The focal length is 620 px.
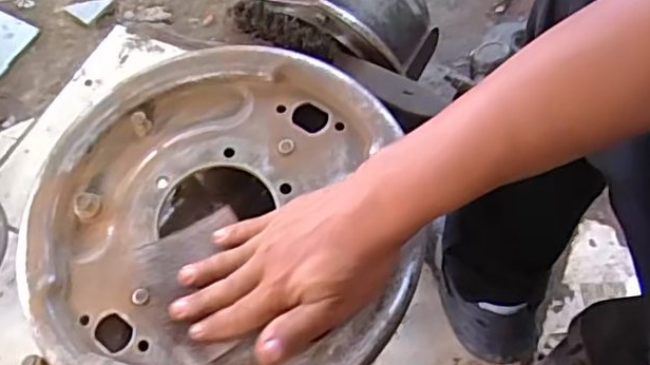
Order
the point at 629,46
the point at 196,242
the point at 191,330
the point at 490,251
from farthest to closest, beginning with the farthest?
the point at 490,251 > the point at 196,242 > the point at 191,330 > the point at 629,46

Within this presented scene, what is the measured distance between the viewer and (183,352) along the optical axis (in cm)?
42.4

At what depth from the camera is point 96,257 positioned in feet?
1.520

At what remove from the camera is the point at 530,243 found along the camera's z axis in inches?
25.88

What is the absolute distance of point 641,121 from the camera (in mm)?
363

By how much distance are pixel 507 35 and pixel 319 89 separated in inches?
21.27

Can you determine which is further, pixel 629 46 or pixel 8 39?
pixel 8 39

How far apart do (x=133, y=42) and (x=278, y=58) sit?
61.7 cm

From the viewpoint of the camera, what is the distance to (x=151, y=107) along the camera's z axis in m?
0.516

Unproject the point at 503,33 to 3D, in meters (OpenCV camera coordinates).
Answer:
(0.267, -0.223, 0.955)

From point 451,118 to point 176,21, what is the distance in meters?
0.823

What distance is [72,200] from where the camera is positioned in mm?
484

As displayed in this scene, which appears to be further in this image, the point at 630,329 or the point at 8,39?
the point at 8,39

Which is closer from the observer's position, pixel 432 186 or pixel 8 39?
pixel 432 186

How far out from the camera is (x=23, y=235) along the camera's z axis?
466 mm

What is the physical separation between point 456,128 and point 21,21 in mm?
957

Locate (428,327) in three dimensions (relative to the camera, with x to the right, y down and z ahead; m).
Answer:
(0.128, 0.180, 0.770)

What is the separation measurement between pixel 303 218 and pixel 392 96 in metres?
0.163

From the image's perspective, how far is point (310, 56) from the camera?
50.8 cm

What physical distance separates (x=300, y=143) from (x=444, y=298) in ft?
1.244

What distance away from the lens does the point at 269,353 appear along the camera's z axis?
1.216 feet

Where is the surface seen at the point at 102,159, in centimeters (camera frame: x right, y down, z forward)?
(-18.0, -1.8, 49.8)

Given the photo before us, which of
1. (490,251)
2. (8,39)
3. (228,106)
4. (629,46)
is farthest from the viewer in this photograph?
(8,39)
